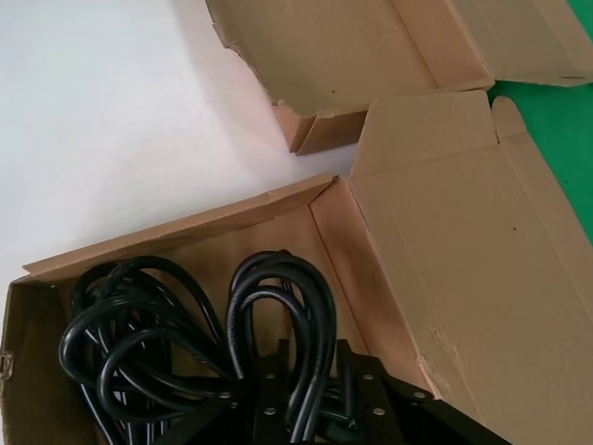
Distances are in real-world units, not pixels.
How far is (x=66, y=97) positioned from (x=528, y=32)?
445 mm

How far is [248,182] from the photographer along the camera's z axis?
11.26 inches

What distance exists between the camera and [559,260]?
0.306m

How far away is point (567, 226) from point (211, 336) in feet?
1.013

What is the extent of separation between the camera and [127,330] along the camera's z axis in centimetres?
19.2

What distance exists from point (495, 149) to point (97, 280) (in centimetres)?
31.8

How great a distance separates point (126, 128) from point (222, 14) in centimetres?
11.6

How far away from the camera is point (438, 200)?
0.274 m

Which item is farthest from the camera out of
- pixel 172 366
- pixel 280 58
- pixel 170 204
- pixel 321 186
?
pixel 280 58

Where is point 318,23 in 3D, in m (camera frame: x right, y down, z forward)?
(0.020, -0.183, 0.347)

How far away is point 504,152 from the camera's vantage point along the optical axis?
1.068ft

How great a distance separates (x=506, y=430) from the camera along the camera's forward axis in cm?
23.2

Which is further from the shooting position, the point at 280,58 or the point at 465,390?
the point at 280,58

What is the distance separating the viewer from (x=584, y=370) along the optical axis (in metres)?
0.276

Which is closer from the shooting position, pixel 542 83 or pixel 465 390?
pixel 465 390

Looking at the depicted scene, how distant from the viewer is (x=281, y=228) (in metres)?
0.277

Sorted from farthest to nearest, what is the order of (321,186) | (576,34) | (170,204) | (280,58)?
(576,34) > (280,58) > (170,204) > (321,186)

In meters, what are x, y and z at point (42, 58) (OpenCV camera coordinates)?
(-0.186, -0.120, 0.273)

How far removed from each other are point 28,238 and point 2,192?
36 millimetres

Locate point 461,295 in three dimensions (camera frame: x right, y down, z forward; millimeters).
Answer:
(111, 49, 254)

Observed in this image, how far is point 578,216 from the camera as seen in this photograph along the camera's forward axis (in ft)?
1.130

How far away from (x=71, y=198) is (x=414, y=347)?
241 mm

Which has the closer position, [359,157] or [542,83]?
[359,157]
